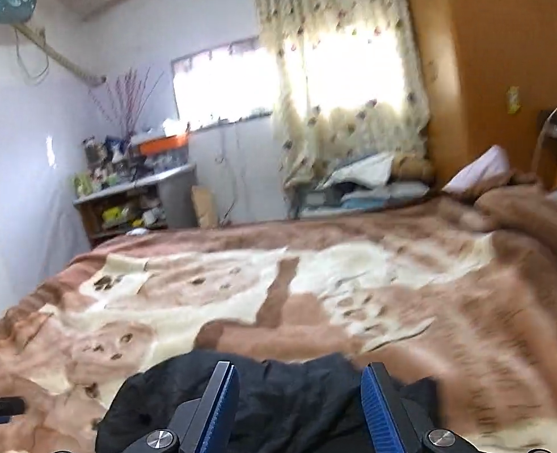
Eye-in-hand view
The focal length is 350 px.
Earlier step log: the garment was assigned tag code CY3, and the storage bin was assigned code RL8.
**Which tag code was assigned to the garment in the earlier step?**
The garment was assigned tag code CY3.

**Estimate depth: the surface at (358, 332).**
~63 centimetres

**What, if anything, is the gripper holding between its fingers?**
Nothing; the fingers are open.

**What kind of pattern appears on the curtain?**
Small scattered dark motifs on a pale background.

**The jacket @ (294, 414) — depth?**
~42 centimetres

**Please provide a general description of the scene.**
The photo shows a bedroom with a bed covered by a brown and cream blanket, on which a dark piece of fabric lies near the open gripper. In the background, a cluttered desk or shelf stands against pale walls, and bright light enters through a window and a patterned curtain. Wooden furniture is visible on the right.

